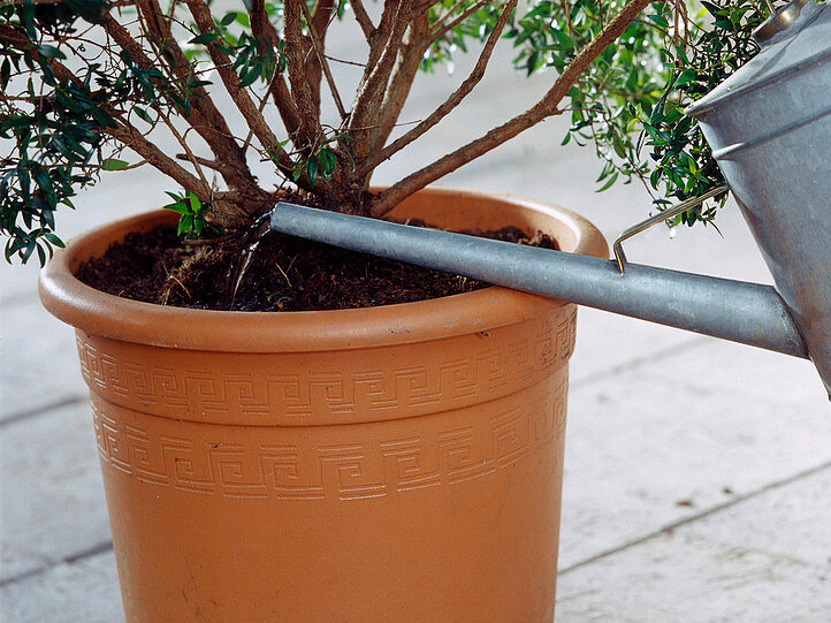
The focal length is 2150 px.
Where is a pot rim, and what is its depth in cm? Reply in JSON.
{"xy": [298, 326], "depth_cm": 126.2}
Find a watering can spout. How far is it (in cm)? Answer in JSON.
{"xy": [566, 278], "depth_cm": 130.6}
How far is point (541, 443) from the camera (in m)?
1.371
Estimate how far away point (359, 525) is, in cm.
129.4
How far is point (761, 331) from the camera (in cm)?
127.0
